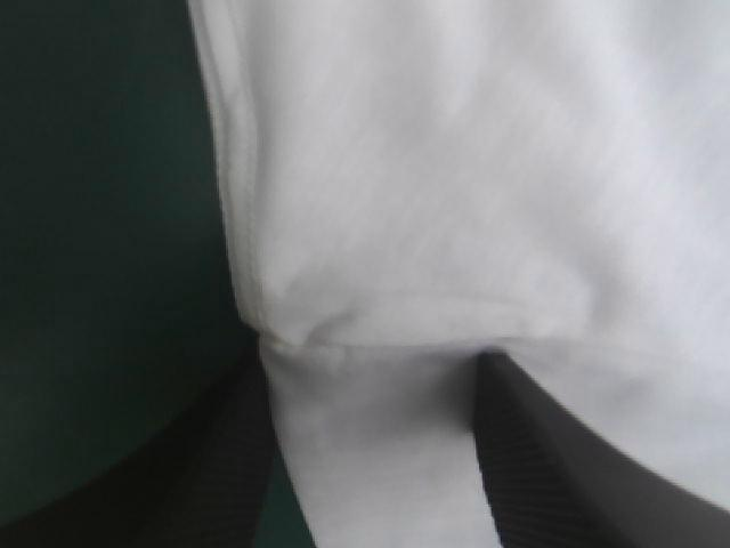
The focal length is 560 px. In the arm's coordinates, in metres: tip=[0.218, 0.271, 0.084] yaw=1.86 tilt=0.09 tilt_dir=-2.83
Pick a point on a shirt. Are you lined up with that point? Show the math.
Shirt: at (479, 170)
Going straight down, the gripper lands at: (370, 395)
Gap right in the picture ≈ 0.019 m
Gap up in the picture ≈ 0.051 m
Picture right, in the arm's axes = (cos(yaw), sin(yaw)) = (cos(1.86), sin(1.86)) = (-0.285, 0.958)
Picture up, in the arm's axes = (-sin(yaw), cos(yaw)) = (-0.958, -0.285)
Move = gap right * picture right + gap up * picture up = 0.019 * (-0.285, 0.958) + 0.051 * (-0.958, -0.285) = (-0.054, 0.004) m
Target = tip + move = (0.218, 0.271) + (-0.054, 0.004) = (0.164, 0.275) m
Length of the move = sqrt((-0.054)^2 + 0.004^2) = 0.054 m
Lined up (within 0.02 m)? 0.054 >= 0.02, so no
